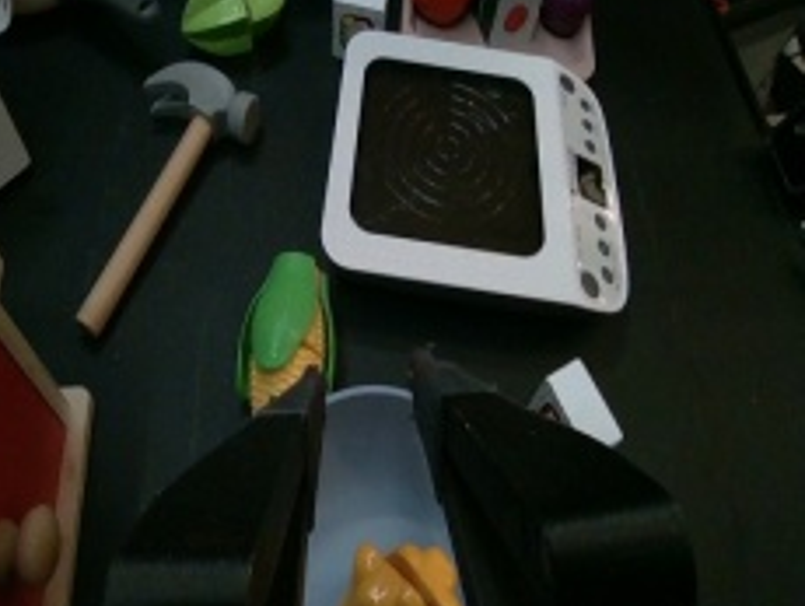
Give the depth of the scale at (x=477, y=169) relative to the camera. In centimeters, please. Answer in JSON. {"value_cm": 31.2}
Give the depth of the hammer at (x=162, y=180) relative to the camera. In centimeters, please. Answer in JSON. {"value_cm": 32.4}
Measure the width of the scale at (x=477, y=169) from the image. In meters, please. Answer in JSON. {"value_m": 0.158}
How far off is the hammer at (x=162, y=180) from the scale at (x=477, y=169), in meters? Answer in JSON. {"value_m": 0.184}
